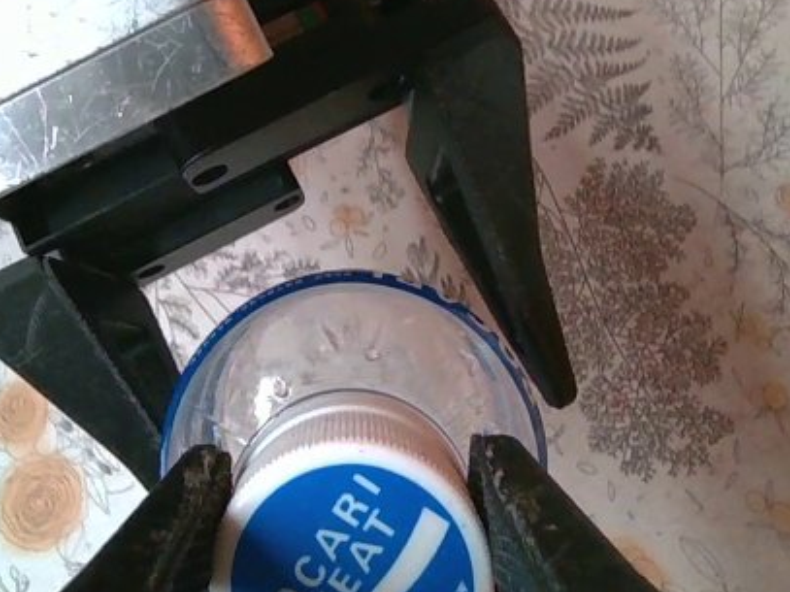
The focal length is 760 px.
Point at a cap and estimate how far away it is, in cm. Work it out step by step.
Location: (352, 577)
Endpoints: (218, 537), (484, 537)
Apparent span = 484 - 218 = 266 px
True span ≈ 2.7 cm
Distance = focal length × true span / apparent span = 760 × 2.7 / 266 = 7.7 cm
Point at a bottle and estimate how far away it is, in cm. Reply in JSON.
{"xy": [348, 389], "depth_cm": 9.2}
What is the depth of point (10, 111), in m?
0.084
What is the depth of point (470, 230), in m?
0.151
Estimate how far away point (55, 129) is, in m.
0.085
